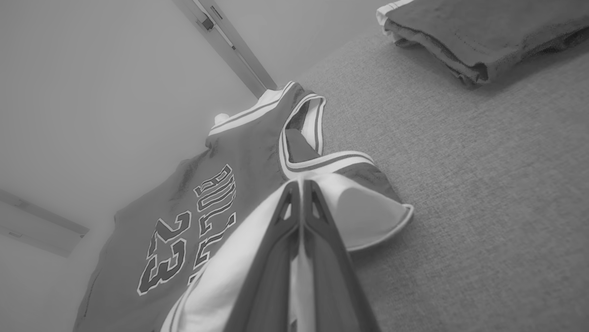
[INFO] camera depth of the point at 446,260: 5 in
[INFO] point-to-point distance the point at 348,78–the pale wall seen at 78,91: 31 in
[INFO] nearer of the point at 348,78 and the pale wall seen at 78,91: the point at 348,78
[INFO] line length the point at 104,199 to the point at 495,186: 47 in
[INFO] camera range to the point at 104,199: 37 in
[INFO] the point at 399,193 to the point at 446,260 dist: 2 in
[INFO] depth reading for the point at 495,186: 6 in
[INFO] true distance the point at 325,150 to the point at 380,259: 4 in
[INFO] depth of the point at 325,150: 9 in
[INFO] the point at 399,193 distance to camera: 7 in
